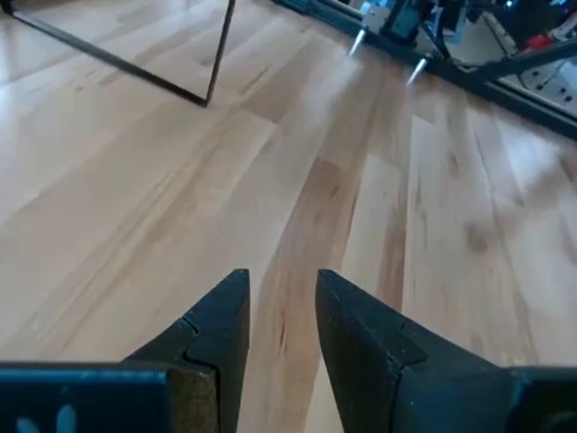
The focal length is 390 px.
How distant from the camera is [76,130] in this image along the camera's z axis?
256 millimetres

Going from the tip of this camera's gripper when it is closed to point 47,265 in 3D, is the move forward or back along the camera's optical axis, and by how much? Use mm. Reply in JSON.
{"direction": "forward", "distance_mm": 71}

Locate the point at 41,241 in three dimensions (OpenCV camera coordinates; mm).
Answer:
(-127, 13, 189)

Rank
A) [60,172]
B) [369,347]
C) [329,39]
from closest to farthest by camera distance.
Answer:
[369,347], [60,172], [329,39]

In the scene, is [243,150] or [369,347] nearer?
[369,347]

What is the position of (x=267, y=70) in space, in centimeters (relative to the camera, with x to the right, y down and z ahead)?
(-2.5, -16.5, 44.0)

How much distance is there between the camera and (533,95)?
2.201 feet

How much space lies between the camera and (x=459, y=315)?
269 mm

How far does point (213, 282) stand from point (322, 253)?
8.2 centimetres

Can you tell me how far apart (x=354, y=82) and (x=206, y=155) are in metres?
0.29

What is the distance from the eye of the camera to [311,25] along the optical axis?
0.62 meters

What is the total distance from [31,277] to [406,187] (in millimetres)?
304

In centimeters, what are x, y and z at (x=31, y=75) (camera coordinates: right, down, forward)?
(-19.6, -10.8, 27.9)

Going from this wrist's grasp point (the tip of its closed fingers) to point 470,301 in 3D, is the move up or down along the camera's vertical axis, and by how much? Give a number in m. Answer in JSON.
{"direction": "down", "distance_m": 0.040}

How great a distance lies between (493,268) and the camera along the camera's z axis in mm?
323

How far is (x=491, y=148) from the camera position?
0.51m

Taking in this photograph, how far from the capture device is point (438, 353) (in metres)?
0.06

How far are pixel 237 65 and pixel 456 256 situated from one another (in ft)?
0.95

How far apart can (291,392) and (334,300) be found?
0.12 meters

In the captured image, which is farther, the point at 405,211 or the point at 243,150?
the point at 405,211

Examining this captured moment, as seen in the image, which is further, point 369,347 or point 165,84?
point 165,84

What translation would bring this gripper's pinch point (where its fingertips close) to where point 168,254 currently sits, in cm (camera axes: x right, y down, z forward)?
(-6.7, 0.1, 10.4)

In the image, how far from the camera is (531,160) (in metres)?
0.53

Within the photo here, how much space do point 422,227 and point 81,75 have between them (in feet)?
1.00

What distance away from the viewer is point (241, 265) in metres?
0.23

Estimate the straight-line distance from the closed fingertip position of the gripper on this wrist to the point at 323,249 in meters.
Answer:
0.16

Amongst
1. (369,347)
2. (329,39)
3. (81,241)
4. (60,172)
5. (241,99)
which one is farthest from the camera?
(329,39)
